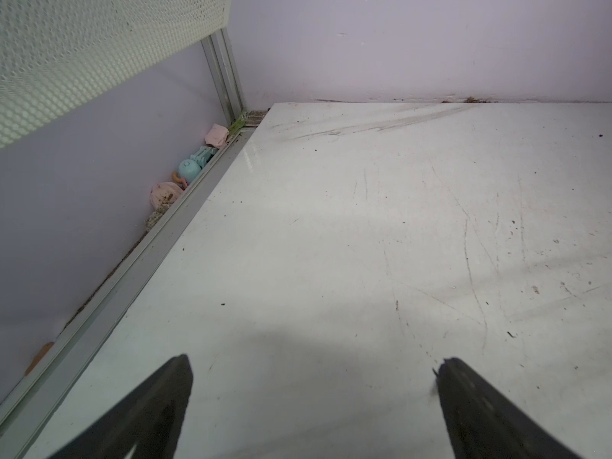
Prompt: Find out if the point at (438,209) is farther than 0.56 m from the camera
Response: No.

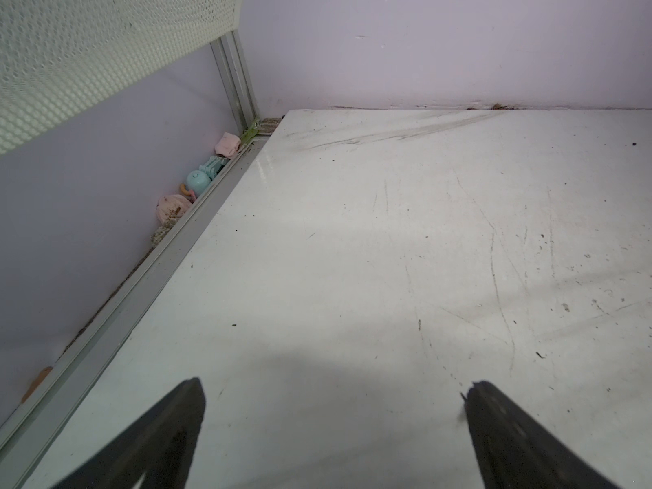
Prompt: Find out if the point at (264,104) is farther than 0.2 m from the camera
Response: Yes.

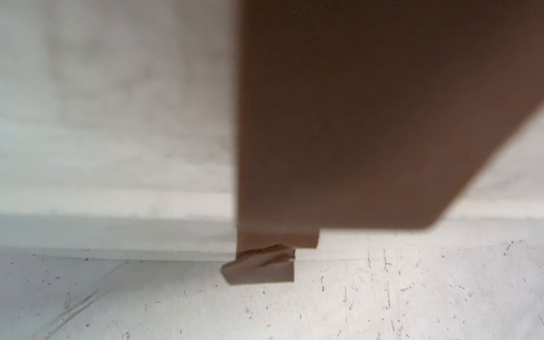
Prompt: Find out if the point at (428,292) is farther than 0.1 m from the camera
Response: Yes.

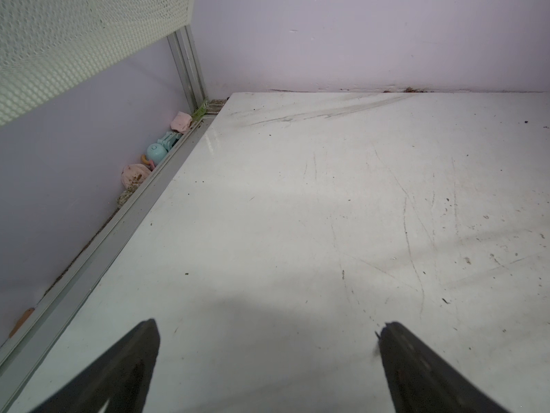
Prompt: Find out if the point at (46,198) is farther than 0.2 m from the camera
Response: Yes.

